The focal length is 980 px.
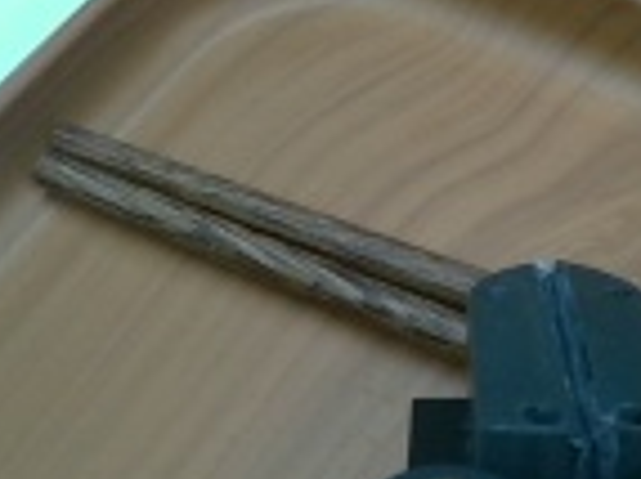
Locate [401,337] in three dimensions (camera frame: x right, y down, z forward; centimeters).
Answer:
(1.0, 1.2, 11.7)

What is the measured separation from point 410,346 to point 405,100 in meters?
0.038

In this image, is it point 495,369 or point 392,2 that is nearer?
point 495,369

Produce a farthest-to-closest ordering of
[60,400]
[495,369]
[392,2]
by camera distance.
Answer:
[392,2] → [60,400] → [495,369]

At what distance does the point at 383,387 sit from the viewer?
11.4 centimetres

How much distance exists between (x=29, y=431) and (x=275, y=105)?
5.4 cm

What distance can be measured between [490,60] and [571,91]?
0.013 meters

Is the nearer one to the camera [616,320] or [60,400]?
[616,320]

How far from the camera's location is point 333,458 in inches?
4.34

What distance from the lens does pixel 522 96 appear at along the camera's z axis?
0.444 feet

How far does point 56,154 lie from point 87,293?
0.021m

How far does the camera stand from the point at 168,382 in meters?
0.118

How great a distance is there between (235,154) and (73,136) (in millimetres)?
21

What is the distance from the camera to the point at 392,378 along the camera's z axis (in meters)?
0.115

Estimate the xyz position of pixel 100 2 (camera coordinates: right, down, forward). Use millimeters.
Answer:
(-29, -32, 139)

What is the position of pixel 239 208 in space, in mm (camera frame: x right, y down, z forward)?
(-10, -4, 128)

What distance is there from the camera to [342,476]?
0.109 metres

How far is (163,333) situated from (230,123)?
0.108 ft

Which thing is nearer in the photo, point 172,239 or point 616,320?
point 616,320

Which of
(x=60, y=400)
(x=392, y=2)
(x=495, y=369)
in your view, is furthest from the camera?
(x=392, y=2)

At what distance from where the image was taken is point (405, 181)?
130mm

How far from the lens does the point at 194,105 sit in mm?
141

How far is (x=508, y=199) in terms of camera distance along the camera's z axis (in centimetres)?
12.6
